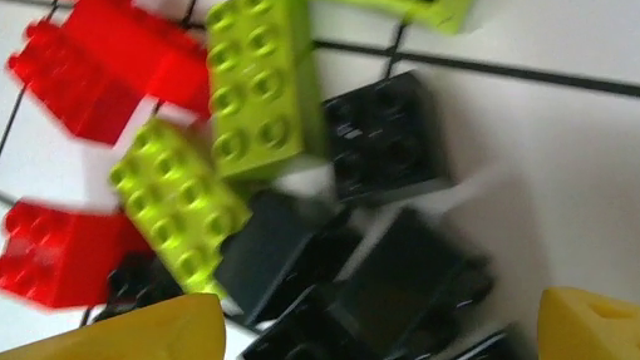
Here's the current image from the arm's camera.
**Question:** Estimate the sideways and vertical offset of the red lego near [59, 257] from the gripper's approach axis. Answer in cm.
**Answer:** To center the red lego near [59, 257] on the tool axis, the gripper moves 10.2 cm to the left and 3.4 cm down.

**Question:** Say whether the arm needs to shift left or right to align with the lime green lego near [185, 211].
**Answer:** That's left.

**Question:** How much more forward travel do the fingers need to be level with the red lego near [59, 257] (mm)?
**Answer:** Something like 56 mm.

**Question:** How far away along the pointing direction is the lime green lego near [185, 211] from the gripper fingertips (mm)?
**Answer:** It's 65 mm.

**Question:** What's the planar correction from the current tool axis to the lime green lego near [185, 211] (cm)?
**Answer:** Go 6.2 cm to the left and 2.2 cm down.

